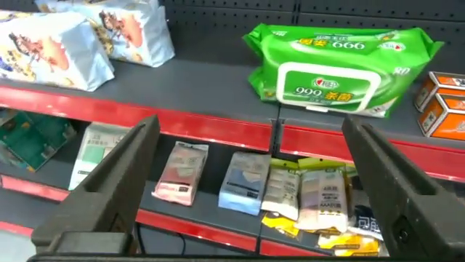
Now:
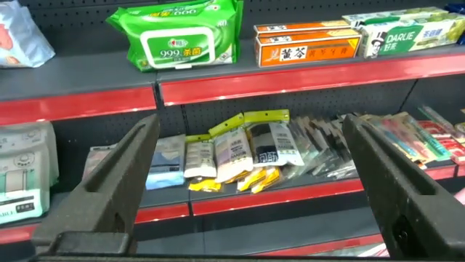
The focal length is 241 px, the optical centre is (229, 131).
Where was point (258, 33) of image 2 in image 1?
[438, 85]
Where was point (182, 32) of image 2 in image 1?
[337, 72]
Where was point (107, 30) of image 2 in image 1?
[228, 35]
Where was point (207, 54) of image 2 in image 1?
[357, 103]
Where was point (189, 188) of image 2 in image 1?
[262, 220]
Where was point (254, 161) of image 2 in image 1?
[349, 222]
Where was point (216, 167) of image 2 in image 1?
[298, 209]
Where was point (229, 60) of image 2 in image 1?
[381, 114]
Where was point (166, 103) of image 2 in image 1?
[282, 150]
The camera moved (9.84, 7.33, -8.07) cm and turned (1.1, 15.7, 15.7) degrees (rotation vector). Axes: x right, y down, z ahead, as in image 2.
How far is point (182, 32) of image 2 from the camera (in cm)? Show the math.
In image 1: (337, 72)
Lens distortion: small
Without the rotation = (337, 72) rotated by (-1.1, -15.7, -15.7) degrees = (248, 64)
Shift in x = 248 - 182 = 66 px
Pixels from centre = 248 - 229 = 19 px
Depth = (focal length * move right - pixels from centre * move ahead) / shift = (241 * 9.84 - 19 * (-8.07)) / 66 = (2371.44 - (-153.33)) / 66 = 2524.77 / 66 = 38.3 cm
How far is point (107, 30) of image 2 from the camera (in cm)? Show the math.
In image 1: (228, 35)
Lens distortion: small
Without the rotation = (228, 35) rotated by (-1.1, -15.7, -15.7) degrees = (134, 49)
Shift in x = 134 - 107 = 27 px
Pixels from centre = 134 - 229 = -95 px
Depth = (focal length * move right - pixels from centre * move ahead) / shift = (241 * 9.84 - (-95) * (-8.07)) / 27 = (2371.44 - 766.65) / 27 = 1604.79 / 27 = 59.4 cm
